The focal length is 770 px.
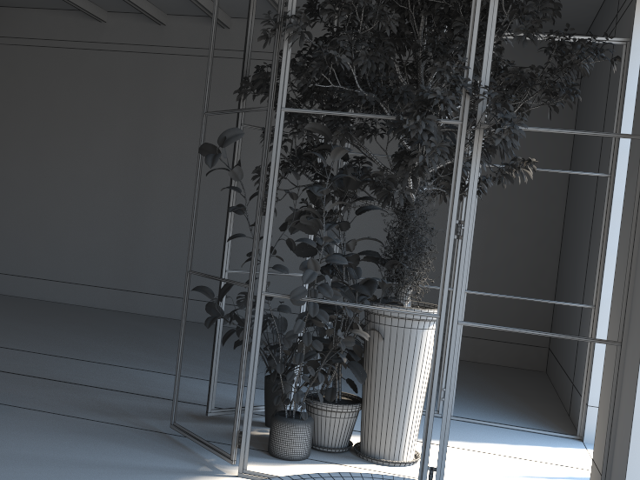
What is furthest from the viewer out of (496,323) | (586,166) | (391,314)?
(496,323)

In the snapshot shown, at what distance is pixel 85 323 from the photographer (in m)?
9.71

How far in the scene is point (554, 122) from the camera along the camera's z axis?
9960 millimetres

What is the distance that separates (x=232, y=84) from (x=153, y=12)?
4.75ft

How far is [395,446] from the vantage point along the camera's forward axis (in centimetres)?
529

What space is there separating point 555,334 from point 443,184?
178 cm

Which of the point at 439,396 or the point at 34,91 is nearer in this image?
the point at 439,396

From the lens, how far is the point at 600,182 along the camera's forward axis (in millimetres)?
7257

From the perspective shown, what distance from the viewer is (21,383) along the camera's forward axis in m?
6.33

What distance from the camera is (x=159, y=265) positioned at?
36.2 ft

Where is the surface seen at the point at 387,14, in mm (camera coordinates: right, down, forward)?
(448, -1503, 5162)

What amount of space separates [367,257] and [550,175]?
5.20 meters

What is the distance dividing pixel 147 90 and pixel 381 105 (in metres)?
6.77

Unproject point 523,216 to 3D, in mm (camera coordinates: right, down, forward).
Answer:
(2630, -297, 10040)

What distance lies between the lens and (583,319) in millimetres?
7291

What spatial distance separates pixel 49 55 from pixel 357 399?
8176 millimetres

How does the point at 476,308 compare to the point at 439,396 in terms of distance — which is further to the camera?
the point at 476,308

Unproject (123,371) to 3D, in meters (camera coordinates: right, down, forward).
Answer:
(-1.85, 1.24, 7.23)

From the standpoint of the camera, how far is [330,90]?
5.40 metres

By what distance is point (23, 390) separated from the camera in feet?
20.2

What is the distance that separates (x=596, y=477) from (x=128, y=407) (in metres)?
3.42

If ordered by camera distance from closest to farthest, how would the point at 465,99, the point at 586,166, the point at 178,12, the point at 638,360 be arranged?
the point at 638,360 < the point at 465,99 < the point at 586,166 < the point at 178,12
